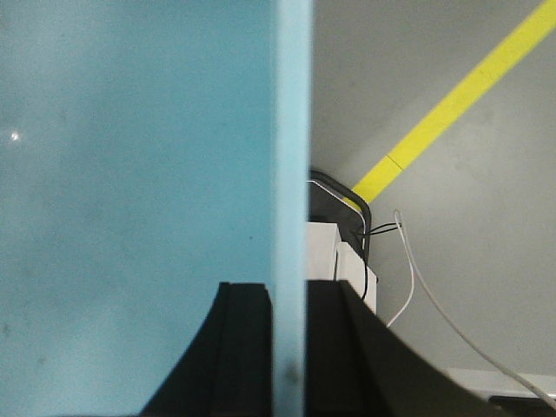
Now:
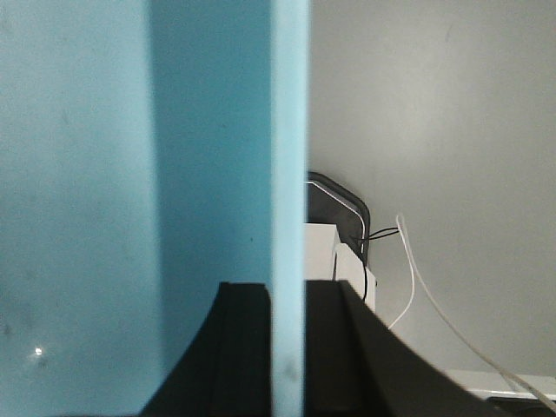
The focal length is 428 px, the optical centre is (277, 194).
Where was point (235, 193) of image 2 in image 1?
[233, 189]
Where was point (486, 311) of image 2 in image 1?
[486, 308]
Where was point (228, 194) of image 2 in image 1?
[227, 190]
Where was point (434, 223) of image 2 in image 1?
[434, 221]
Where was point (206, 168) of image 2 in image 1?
[204, 165]
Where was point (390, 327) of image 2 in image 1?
[389, 324]
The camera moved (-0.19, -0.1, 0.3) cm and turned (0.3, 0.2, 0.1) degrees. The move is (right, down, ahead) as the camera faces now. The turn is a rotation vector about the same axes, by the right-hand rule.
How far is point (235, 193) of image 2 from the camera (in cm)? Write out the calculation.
In image 1: (233, 189)
Lens distortion: small
With the camera's turn undone = (233, 189) rotated by (-0.3, -0.2, -0.1) degrees = (231, 191)
Disparity in x = 231 − 235 = -4 px, too small to triangulate
Estimated depth ≈ 20.3 cm
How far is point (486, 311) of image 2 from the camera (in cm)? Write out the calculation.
In image 1: (486, 308)
Lens distortion: small
With the camera's turn undone = (486, 308) rotated by (-0.3, -0.2, -0.1) degrees = (485, 310)
Disparity in x = 485 − 486 = -1 px, too small to triangulate
Estimated depth ≈ 98.8 cm
